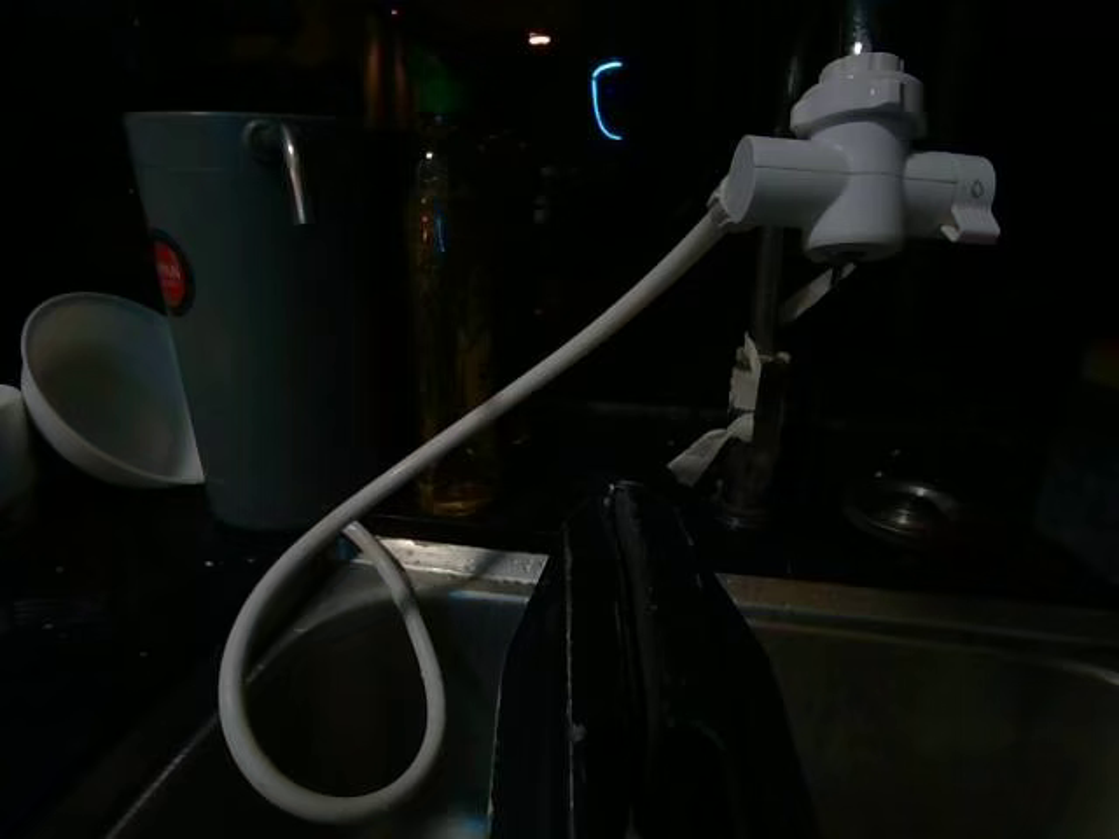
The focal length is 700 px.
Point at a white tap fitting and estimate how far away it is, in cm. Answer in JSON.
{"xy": [848, 184], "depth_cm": 21.4}
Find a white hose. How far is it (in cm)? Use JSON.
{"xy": [289, 796], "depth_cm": 28.5}
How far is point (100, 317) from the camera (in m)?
0.467
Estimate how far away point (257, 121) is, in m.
0.335
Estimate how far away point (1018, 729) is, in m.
0.379
